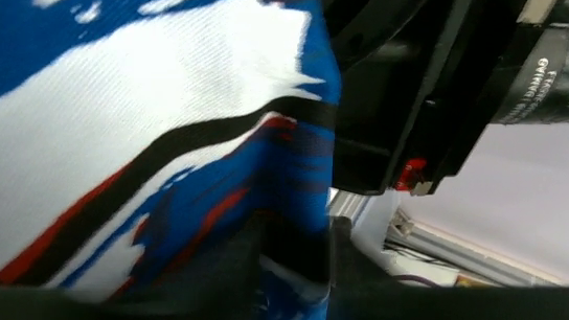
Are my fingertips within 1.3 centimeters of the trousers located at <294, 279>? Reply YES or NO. NO.
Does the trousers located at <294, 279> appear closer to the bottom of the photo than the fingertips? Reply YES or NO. YES.
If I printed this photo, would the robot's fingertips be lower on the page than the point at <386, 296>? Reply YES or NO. NO.
